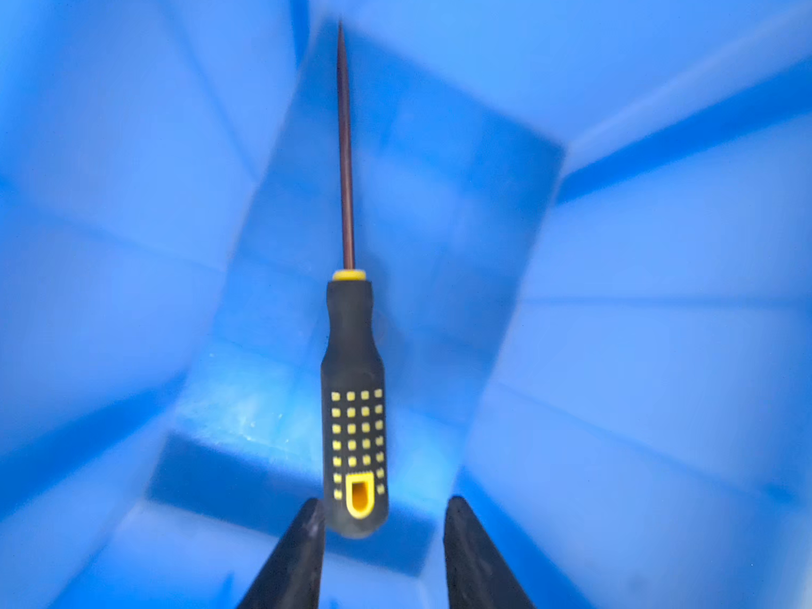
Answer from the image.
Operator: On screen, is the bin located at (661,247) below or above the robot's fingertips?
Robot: above
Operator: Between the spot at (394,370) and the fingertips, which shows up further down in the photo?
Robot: the fingertips
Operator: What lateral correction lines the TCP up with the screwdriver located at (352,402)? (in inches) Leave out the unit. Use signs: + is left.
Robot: +0.5
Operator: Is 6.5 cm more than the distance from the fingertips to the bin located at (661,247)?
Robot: no
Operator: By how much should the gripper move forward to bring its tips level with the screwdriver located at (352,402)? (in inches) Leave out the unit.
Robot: 1.5
